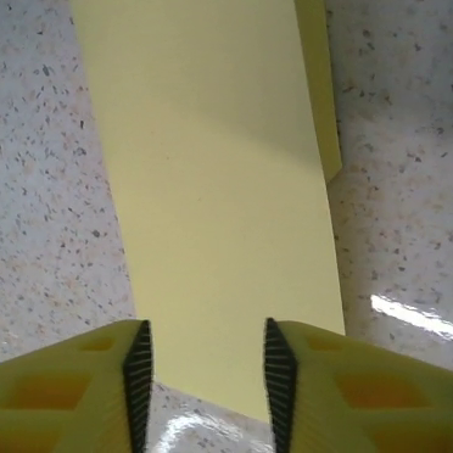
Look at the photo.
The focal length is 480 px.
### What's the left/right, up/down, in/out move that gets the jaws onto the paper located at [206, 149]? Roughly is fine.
left 0 cm, up 1 cm, forward 8 cm

